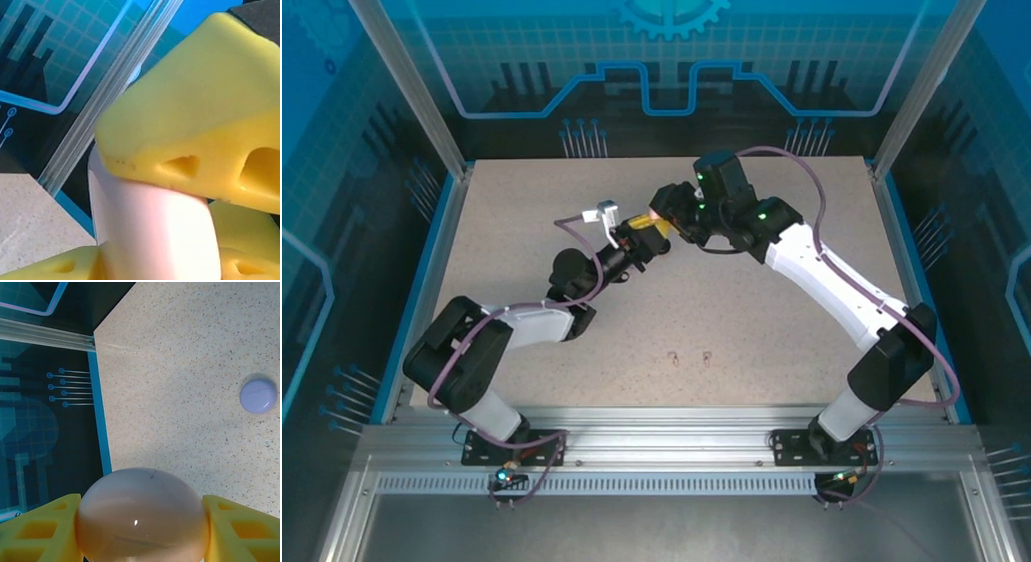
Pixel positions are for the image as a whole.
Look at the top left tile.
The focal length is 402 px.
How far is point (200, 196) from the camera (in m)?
0.074
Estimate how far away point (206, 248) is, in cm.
7.3
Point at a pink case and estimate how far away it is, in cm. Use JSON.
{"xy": [156, 256], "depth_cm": 6.9}
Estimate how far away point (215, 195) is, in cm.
7.0
